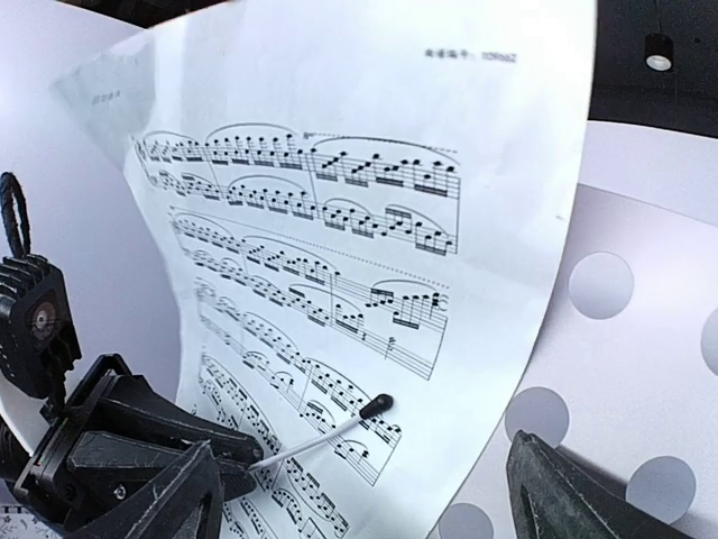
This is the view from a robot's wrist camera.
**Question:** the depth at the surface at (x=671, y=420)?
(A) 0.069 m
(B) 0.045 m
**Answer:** A

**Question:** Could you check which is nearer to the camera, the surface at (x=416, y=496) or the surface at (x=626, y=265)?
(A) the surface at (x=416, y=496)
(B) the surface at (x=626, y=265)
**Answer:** B

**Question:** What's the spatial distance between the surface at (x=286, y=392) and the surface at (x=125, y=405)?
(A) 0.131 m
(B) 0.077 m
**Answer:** B

